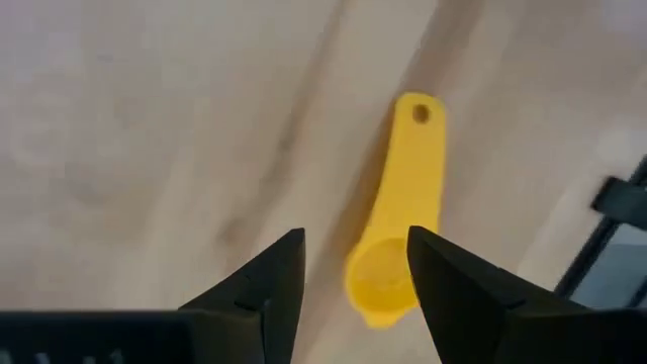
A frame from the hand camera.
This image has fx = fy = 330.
[INFO] depth reading for the point at column 366, row 263: 18.5 cm.
[INFO] nearer item, the point at column 13, row 181 vs the point at column 396, row 342: The point at column 13, row 181.
[INFO] the point at column 513, row 308 ↔ the point at column 13, row 181 distance: 20.3 cm.
[INFO] camera depth of the point at column 186, row 96: 15.4 cm.
[INFO] the point at column 199, row 206 distance from viewpoint: 17.3 cm.
[INFO] nearer of the point at column 17, row 164 and the point at column 513, row 308: The point at column 513, row 308.
[INFO] the point at column 186, row 96 / the point at column 366, row 263 distance: 12.8 cm.
